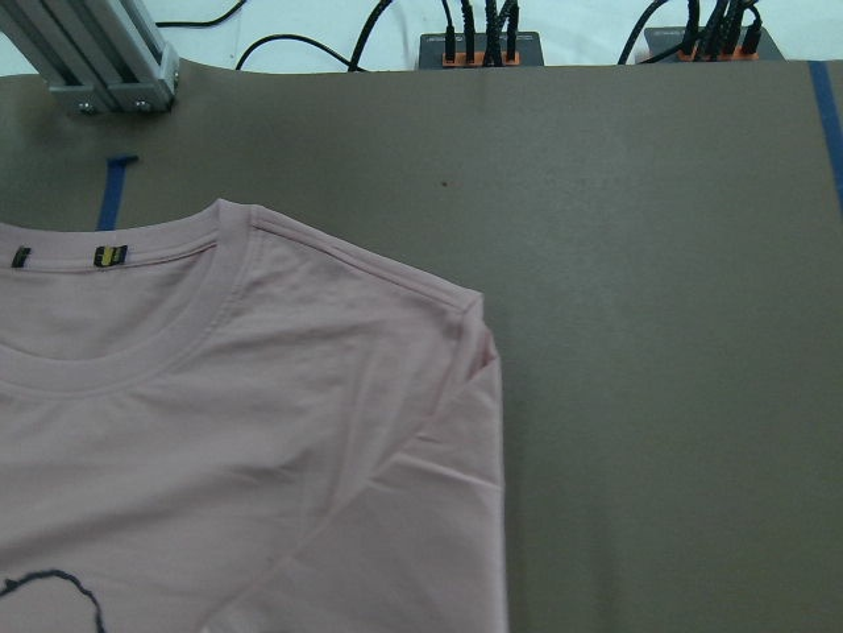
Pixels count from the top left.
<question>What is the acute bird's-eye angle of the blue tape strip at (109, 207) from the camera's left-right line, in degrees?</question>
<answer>89 deg</answer>
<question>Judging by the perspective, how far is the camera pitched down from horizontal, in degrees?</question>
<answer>70 deg</answer>
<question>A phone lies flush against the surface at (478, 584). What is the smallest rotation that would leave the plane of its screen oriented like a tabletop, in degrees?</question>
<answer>1 deg</answer>
